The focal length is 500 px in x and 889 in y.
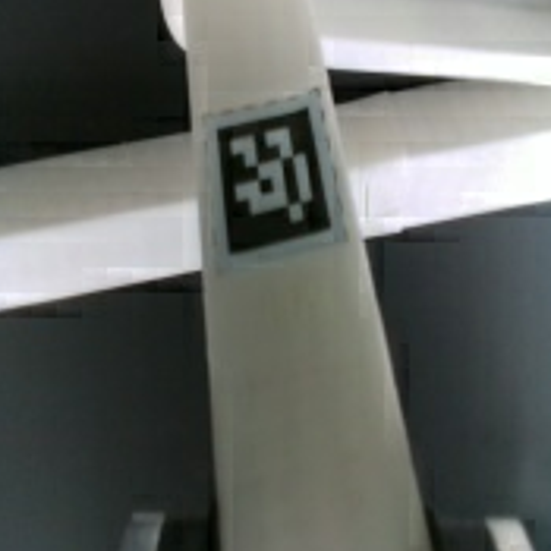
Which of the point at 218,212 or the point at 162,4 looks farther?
the point at 162,4

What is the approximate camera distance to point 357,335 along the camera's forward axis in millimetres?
85

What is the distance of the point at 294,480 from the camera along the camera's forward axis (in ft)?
0.252

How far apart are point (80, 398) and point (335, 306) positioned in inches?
8.78

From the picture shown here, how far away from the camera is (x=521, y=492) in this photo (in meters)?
0.343

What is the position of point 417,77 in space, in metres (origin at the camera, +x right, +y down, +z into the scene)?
(0.063, -0.049, 0.219)

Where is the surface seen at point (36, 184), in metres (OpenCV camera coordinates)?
(-0.100, -0.021, 0.211)

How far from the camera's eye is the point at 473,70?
7.45 inches

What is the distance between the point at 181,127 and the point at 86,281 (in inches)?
2.11

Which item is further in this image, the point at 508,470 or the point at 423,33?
the point at 508,470

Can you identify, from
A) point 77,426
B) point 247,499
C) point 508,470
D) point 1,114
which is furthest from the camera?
point 508,470

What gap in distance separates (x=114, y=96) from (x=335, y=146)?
0.459 ft

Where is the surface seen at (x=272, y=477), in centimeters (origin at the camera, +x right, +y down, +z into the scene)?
(0.0, 1.8, 7.7)

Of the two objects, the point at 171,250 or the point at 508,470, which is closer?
the point at 171,250

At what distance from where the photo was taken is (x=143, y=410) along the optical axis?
0.281 metres

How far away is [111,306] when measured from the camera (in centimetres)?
25.3

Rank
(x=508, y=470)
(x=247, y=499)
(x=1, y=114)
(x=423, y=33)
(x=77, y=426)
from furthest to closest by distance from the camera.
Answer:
(x=508, y=470)
(x=77, y=426)
(x=1, y=114)
(x=423, y=33)
(x=247, y=499)

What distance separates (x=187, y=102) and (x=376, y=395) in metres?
0.153

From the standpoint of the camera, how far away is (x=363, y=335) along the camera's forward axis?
0.279ft

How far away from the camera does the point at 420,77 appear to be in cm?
22.0

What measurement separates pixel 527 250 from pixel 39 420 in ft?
0.883

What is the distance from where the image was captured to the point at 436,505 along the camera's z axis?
0.340 metres

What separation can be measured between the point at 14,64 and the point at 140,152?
2.02 inches
